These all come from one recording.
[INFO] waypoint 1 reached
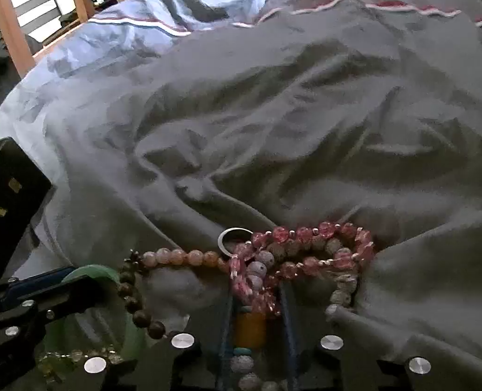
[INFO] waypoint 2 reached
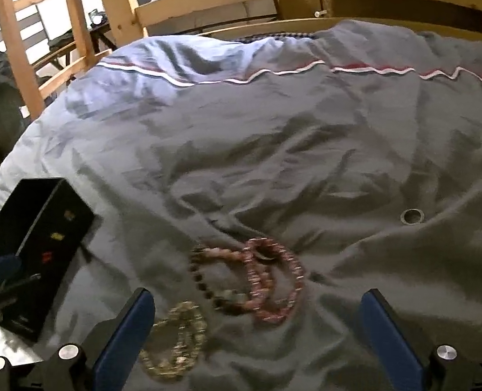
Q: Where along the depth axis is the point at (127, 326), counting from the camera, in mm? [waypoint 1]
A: 123
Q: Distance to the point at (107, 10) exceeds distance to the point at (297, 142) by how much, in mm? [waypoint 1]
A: 280
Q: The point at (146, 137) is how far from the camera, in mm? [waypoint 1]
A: 219
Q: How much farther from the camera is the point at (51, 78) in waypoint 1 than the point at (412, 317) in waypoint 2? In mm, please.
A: 223
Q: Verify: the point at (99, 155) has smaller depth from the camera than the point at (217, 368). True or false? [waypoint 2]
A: False.
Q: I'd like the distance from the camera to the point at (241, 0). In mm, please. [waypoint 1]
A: 404
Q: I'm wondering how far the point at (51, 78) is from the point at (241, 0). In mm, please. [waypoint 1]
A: 332
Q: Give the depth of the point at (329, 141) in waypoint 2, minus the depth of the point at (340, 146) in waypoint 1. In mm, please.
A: 146
